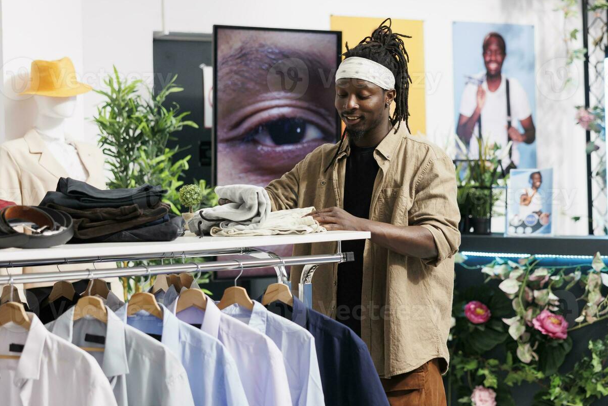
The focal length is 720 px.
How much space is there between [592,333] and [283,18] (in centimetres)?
308

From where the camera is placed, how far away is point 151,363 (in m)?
1.67

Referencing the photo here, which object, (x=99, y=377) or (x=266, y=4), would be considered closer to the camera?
(x=99, y=377)

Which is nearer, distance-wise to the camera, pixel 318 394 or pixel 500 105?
pixel 318 394

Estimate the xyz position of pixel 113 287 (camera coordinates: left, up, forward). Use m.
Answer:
(0.90, -0.40, 3.43)

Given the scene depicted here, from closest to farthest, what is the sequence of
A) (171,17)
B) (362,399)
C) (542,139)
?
(362,399) < (171,17) < (542,139)

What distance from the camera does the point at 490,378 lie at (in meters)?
3.58

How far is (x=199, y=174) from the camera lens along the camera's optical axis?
5.00m

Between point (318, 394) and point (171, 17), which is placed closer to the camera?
point (318, 394)

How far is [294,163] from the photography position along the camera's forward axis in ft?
15.6

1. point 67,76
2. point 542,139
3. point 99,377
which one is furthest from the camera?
point 542,139

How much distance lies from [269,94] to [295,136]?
0.33 m

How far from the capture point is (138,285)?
3679 mm

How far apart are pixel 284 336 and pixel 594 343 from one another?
205cm

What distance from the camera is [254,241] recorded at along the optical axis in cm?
180

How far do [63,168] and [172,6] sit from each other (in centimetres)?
183

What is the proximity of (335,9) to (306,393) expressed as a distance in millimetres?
4032

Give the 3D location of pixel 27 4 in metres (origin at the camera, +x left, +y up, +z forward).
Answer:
(1.41, 1.01, 3.72)

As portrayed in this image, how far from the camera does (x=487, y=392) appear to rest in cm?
361

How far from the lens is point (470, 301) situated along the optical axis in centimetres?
366

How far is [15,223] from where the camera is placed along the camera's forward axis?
1702 millimetres

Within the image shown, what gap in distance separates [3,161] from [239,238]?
1.98m

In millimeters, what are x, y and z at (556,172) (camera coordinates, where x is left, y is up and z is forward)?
(-2102, 256, 5969)
